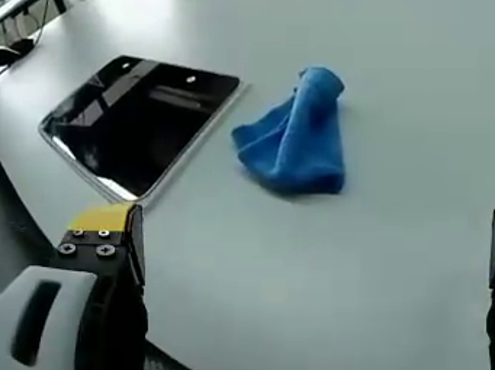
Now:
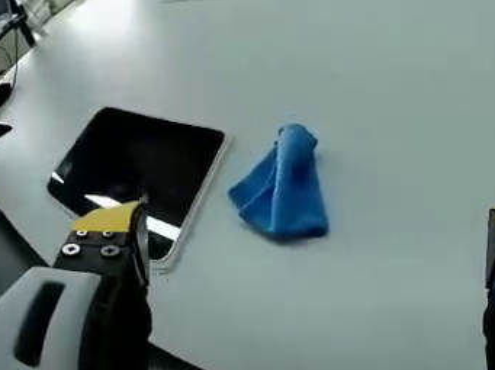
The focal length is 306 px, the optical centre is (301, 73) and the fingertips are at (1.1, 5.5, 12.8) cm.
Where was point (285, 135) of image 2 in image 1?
[307, 76]
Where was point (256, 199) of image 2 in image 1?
[262, 140]
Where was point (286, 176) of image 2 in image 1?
[302, 116]
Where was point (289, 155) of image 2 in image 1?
[309, 95]
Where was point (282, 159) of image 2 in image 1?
[300, 98]
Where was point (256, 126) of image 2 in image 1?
[276, 77]
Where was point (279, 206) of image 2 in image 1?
[288, 147]
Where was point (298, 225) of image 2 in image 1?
[306, 171]
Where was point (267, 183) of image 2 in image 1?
[278, 128]
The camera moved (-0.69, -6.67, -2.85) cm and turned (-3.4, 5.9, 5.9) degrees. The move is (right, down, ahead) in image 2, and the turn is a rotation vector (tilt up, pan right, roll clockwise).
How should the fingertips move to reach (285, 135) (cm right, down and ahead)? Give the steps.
Same point in image 1: (307, 76)
Lens distortion: small
Corrected for the turn = (307, 76) rotated by (3.4, -5.9, -5.9) degrees = (275, 59)
Shift in y = 59 - 135 = -76 px
Pixels from centre = 59 - 73 = -14 px
Depth = (focal length × move down - pixels from centre × move ahead) / shift = (306 × (-6.67) - (-14) × (-2.85)) / (-76) = (-2041.02 - 39.9) / (-76) = -2080.92 / (-76) = 27.4 cm
Right of the camera ≈ -1.4 cm
Down from the camera ≈ 5.7 cm
From the fingertips = (right, down, depth) - fingertips = (-1.4, 5.7, 27.4) - (1.1, 5.5, 12.8) = (-2.5, 0.2, 14.6) cm
Between the fingers? no
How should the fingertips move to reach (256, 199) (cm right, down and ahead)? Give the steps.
Same point in image 1: (262, 140)
Lens distortion: too large to triangulate
Estimated depth ≈ 23.9 cm
Right of the camera ≈ -3.8 cm
Down from the camera ≈ 10.6 cm
From the fingertips = (right, down, depth) - fingertips = (-3.8, 10.6, 23.9) - (1.1, 5.5, 12.8) = (-4.9, 5.1, 11.1) cm
Between the fingers? no
